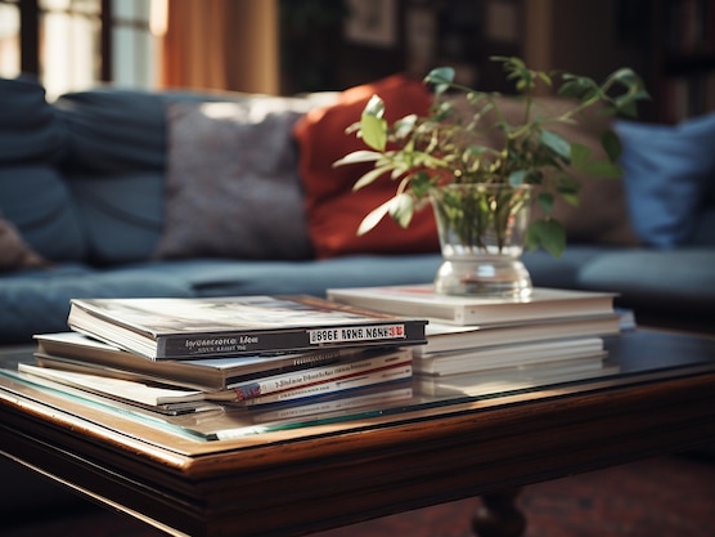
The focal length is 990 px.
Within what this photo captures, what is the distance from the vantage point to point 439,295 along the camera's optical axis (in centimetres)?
122

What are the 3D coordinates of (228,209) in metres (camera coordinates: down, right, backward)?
(-0.15, -0.32, -2.43)

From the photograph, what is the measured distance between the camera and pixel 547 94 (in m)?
5.15

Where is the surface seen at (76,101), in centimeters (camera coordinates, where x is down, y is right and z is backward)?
(-42, -70, -248)

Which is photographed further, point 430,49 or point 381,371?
point 430,49

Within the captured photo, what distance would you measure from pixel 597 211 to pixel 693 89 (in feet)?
7.07

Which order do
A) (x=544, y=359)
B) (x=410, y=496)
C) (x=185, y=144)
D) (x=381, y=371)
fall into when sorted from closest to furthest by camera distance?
1. (x=410, y=496)
2. (x=381, y=371)
3. (x=544, y=359)
4. (x=185, y=144)

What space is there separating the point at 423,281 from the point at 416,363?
3.78 ft

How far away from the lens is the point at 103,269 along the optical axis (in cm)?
232

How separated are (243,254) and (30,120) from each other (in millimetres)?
590

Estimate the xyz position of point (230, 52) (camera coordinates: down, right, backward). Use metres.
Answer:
(-0.94, -0.55, -4.30)

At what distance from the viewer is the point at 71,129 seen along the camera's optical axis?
2417 millimetres

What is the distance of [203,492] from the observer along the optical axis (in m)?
0.66

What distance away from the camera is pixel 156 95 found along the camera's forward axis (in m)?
2.59

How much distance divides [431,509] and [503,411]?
3.44 ft

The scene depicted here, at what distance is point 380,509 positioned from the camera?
764 millimetres

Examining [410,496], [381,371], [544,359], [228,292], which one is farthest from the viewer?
[228,292]

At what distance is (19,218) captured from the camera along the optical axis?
7.27ft

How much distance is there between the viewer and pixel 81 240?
233 cm

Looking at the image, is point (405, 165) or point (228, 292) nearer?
point (405, 165)

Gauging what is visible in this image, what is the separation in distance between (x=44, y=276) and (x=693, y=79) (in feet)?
11.9

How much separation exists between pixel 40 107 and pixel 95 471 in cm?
174

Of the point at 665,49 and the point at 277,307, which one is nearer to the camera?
the point at 277,307
